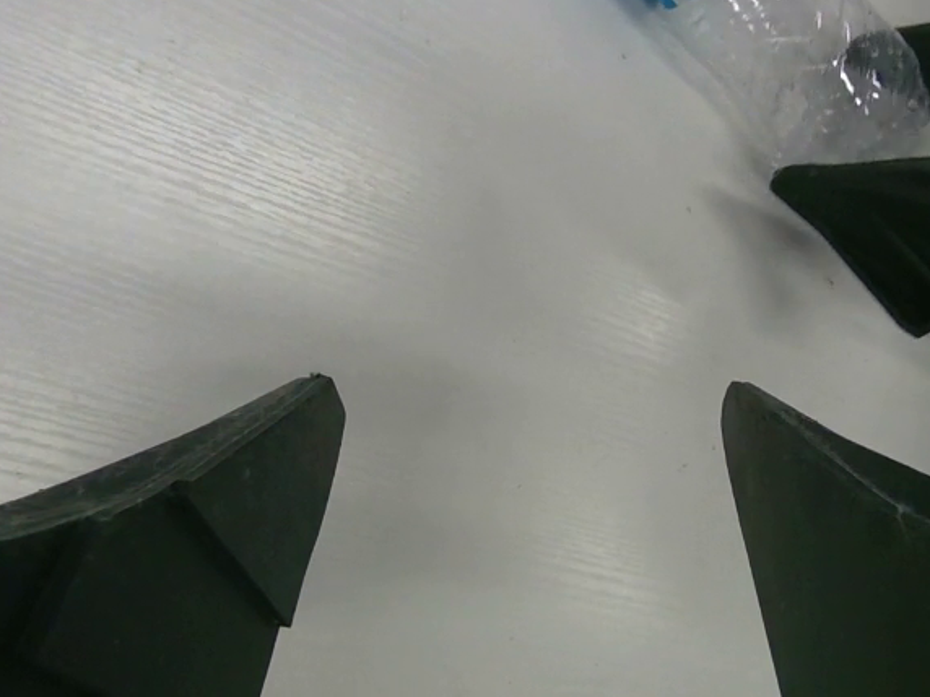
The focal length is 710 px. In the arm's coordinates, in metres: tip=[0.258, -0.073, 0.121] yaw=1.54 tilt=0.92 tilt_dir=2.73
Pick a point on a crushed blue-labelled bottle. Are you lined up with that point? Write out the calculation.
Crushed blue-labelled bottle: at (812, 67)
Where the gripper would land if lowered straight down: (398, 343)
Offset right in the image ≈ 0.168 m
Offset up in the image ≈ 0.111 m
Image right, in the arm's axes = (cos(yaw), sin(yaw)) = (cos(1.54), sin(1.54)) = (0.031, 1.000)
Image up, in the arm's axes = (-sin(yaw), cos(yaw)) = (-1.000, 0.031)
Move = offset right × image right + offset up × image up = 0.168 × (0.031, 1.000) + 0.111 × (-1.000, 0.031) = (-0.106, 0.171) m
Target = tip + move = (0.258, -0.073) + (-0.106, 0.171) = (0.152, 0.098) m
Length of the move = √((-0.106)² + 0.171²) = 0.201 m
Lined up (within 0.02 m)? 0.201 ≥ 0.02, so no
